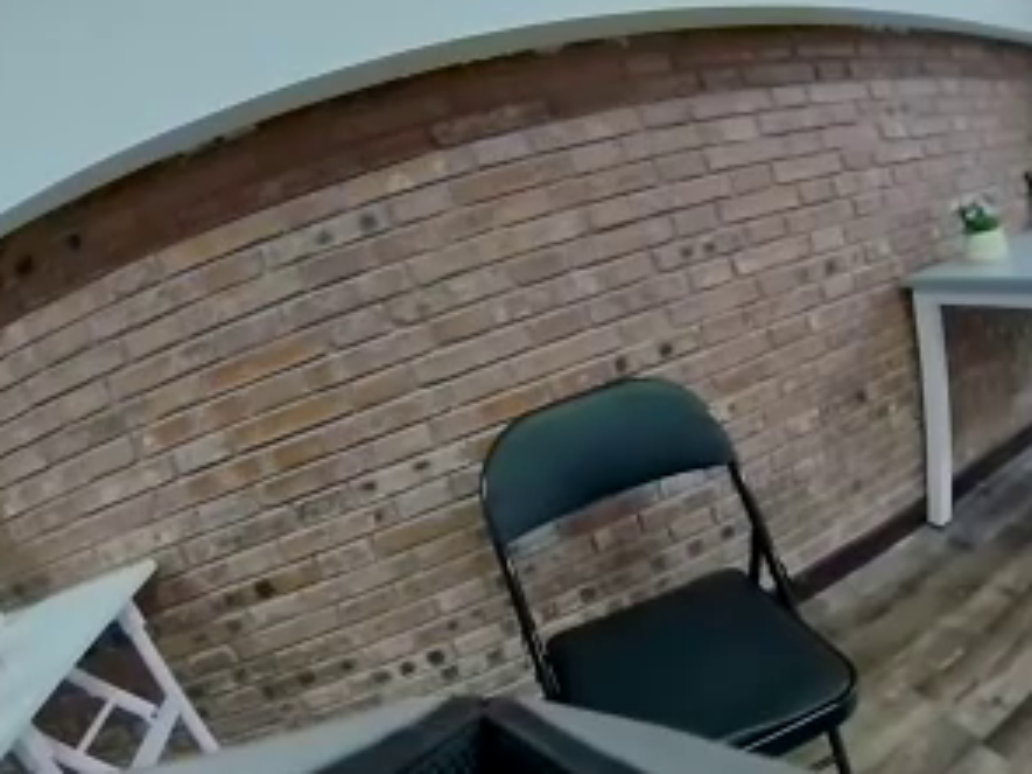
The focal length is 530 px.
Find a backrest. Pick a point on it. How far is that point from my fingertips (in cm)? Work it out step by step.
Where the fingertips would meet: pixel (458, 686), depth ~ 10.7 cm
Backrest: pixel (575, 453), depth ~ 88.7 cm
Ahead = object depth - fingertip depth = 88.7 - 10.7 = 78.0 cm
Right of the fingertips ~ 14.7 cm
Down from the fingertips ~ -2.2 cm
Distance = sqrt(ahead**2 + right**2 + down**2) = sqrt(78.0**2 + 14.7**2 + (-2.2)**2) = 79.4 cm
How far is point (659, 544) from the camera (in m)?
1.17
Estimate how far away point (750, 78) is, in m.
1.01
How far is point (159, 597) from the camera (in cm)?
95.8
